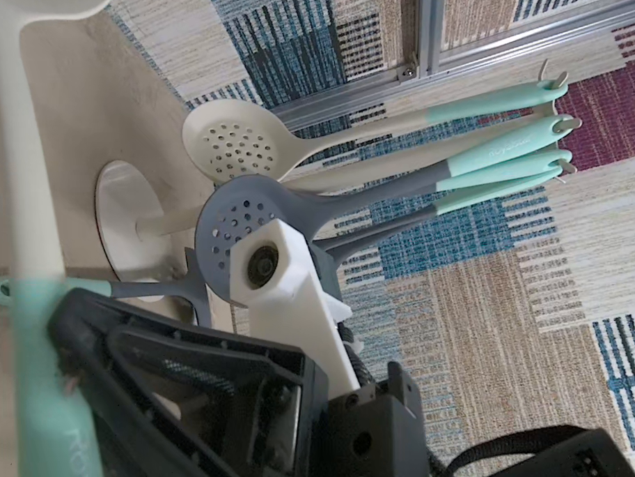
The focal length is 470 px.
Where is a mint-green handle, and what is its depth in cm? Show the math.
Position in the image: (530, 165)
Edge pixels: (437, 190), (572, 153)
Apparent size = sqrt((572 - 437)^2 + (190 - 153)^2) = 140 px
Real size: about 10.9 cm
Distance = focal length * real size / apparent size = 470 * 10.9 / 140 = 36.6 cm
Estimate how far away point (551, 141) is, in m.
0.368
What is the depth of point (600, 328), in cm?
62.3
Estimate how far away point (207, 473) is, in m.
0.120
